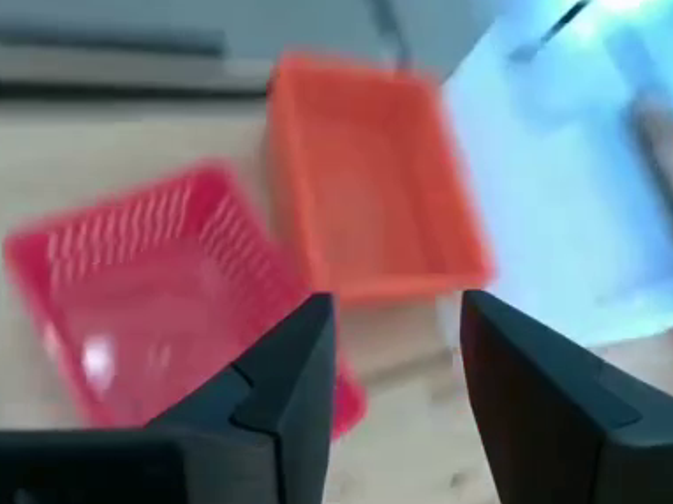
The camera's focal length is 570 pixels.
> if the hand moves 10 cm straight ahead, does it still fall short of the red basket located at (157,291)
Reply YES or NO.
YES
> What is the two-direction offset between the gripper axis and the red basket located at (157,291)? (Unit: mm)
Move the gripper 117 mm to the left and 93 mm down.
